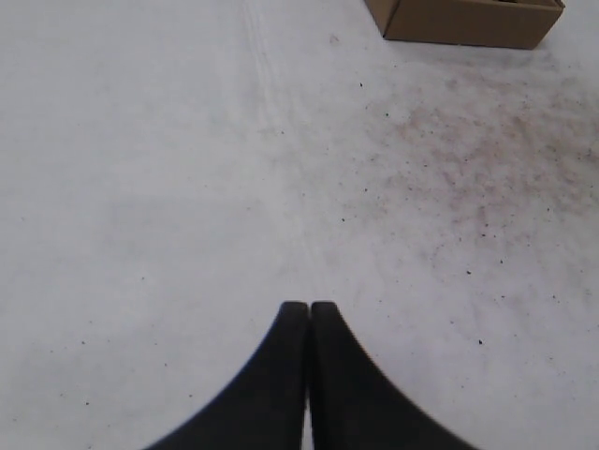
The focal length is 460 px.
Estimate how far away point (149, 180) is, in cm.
24.0
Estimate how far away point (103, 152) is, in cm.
24.6
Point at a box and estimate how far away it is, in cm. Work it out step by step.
Position in the image: (467, 23)
Opposite edges: (376, 24), (553, 24)
Size in the image = 553 − 376 = 177 px
Actual size ≈ 15.5 cm
Distance = focal length × actual size ÷ size in the image = 460 × 15.5 ÷ 177 = 40.3 cm
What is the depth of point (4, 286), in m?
0.19
